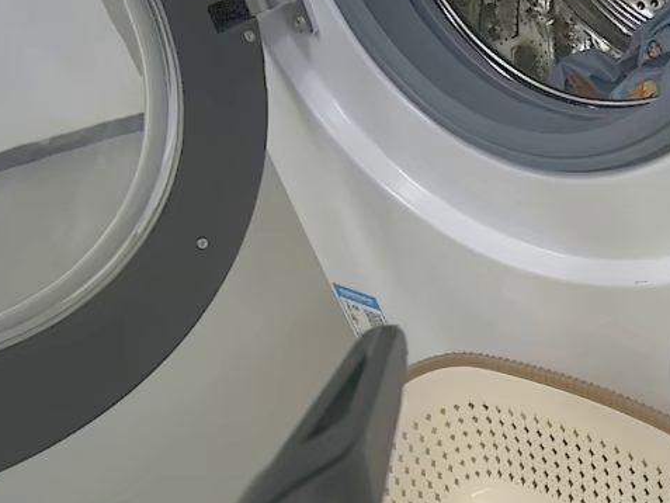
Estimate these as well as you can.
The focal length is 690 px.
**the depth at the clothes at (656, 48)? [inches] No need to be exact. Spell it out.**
eighteen inches

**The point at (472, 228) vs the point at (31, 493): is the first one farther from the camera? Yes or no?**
no

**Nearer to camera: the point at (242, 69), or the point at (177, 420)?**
the point at (242, 69)

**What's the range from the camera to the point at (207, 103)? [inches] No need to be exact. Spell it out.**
twenty inches

